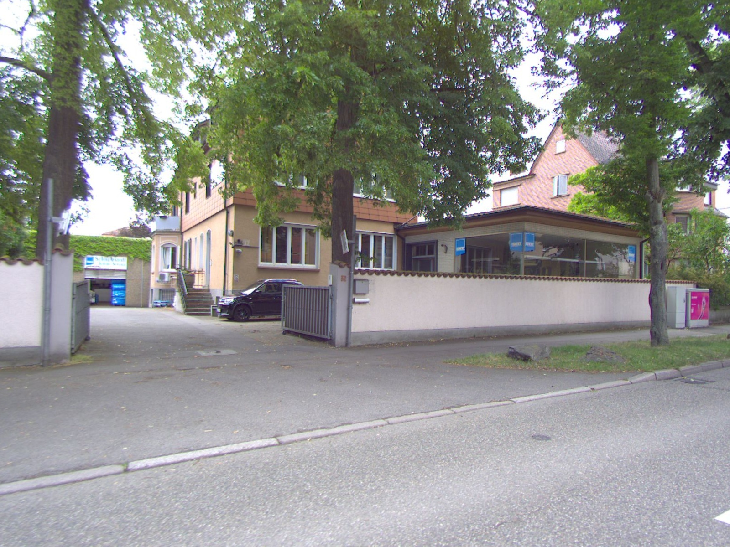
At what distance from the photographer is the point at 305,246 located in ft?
67.4

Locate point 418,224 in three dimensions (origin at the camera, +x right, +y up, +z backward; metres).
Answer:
(2.52, 2.22, -21.31)

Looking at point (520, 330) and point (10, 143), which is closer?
point (10, 143)

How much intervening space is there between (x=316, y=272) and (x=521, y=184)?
21402 millimetres

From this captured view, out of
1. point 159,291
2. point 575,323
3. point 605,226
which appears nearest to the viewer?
point 575,323

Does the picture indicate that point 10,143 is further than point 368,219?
No

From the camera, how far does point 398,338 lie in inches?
450

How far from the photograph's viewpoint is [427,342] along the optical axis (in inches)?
434

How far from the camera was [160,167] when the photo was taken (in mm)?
14896

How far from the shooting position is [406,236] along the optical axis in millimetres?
22700

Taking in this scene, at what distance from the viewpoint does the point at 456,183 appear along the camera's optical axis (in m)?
9.81

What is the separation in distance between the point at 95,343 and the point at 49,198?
287 cm

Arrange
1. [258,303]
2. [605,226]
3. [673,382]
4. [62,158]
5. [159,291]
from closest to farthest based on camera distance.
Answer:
[673,382]
[62,158]
[258,303]
[605,226]
[159,291]

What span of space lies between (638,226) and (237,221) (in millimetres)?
14116

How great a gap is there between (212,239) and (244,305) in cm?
603

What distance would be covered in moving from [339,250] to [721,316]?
2005 cm

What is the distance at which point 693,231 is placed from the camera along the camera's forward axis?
2263 centimetres

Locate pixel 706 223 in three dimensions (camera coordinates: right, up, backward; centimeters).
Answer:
(1661, 233, -2212)

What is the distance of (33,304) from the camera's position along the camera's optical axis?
294 inches

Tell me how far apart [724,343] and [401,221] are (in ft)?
45.3

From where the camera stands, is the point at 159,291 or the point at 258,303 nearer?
the point at 258,303

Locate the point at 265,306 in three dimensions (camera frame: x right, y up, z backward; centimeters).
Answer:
(-382, -120, -1705)

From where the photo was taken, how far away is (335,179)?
1189cm
